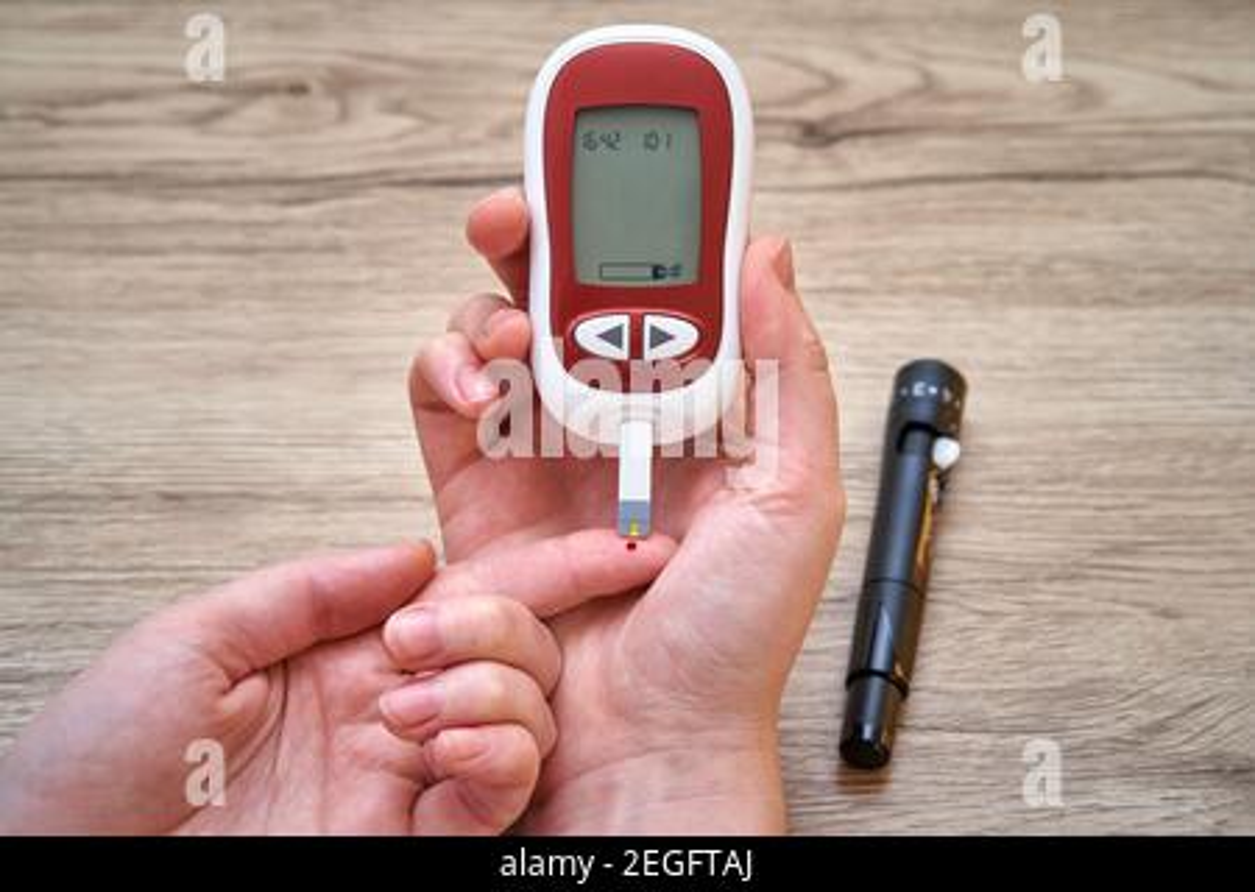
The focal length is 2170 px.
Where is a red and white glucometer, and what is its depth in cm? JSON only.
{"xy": [637, 243], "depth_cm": 43.6}
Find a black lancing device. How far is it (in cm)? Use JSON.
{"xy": [899, 553], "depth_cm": 46.4}
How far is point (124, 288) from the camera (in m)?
0.514
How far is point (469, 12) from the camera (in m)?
0.561
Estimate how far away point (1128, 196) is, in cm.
52.7
